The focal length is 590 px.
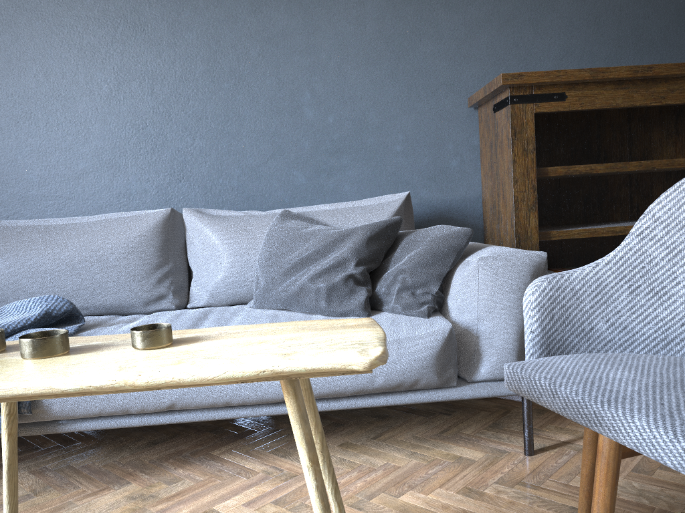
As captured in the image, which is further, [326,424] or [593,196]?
[593,196]

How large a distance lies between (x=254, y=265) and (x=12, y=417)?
3.73ft

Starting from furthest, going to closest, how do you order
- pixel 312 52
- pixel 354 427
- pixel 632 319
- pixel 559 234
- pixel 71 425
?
1. pixel 312 52
2. pixel 559 234
3. pixel 354 427
4. pixel 71 425
5. pixel 632 319

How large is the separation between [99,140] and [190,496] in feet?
5.04

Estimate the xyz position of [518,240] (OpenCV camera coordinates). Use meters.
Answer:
(0.63, -0.09, 2.13)

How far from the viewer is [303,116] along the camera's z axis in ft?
8.11

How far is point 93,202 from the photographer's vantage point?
8.09 feet

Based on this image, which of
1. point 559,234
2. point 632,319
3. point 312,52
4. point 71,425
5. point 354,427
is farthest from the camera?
point 312,52

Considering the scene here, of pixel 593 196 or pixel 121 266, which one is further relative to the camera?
pixel 593 196

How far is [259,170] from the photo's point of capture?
8.15 feet

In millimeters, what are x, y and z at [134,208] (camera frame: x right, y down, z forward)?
(-867, -239, 2475)

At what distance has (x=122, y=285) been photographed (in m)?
2.11

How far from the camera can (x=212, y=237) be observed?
2129 mm

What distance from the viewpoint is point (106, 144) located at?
245 centimetres

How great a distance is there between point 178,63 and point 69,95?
464 mm

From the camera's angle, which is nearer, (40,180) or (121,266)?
(121,266)

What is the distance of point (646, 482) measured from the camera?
1508 mm

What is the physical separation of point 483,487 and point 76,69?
2181mm

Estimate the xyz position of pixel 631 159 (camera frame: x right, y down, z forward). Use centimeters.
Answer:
(122, -45, 250)

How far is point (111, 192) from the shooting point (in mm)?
2466

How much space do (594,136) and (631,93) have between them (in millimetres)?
396

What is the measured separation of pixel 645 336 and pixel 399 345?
0.62 meters

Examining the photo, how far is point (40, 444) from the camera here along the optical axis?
6.78 ft
